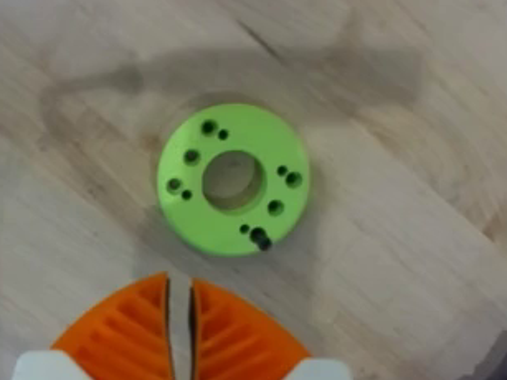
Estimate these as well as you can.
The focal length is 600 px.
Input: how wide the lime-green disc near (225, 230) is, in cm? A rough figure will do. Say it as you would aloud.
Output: Nine centimetres.
